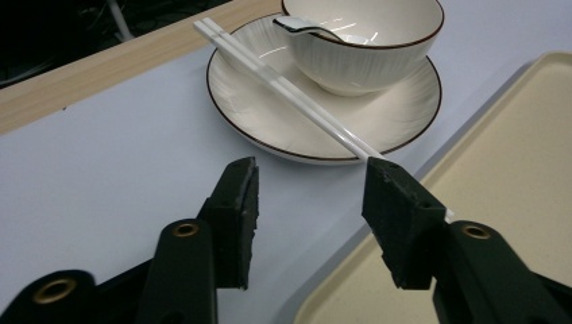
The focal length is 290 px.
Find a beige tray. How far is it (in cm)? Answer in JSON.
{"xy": [499, 178], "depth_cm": 21.0}
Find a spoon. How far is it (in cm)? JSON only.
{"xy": [297, 26], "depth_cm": 15.9}
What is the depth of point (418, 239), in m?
0.073
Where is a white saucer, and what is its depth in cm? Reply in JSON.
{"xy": [387, 118], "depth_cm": 23.2}
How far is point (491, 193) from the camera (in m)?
0.203
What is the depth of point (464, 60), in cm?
30.1
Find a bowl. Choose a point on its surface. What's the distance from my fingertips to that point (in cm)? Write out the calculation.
Where the fingertips would meet: at (311, 181), depth ≈ 11.4 cm
Bowl: at (390, 29), depth ≈ 23.9 cm
Forward = object depth − fingertip depth = 23.9 − 11.4 = 12.5 cm
Right of the fingertips ≈ 7.6 cm
Down from the fingertips ≈ -11.7 cm
Total distance = √(forward² + right² + down²) = √(12.5² + 7.6² + (-11.7)²) = 18.7 cm
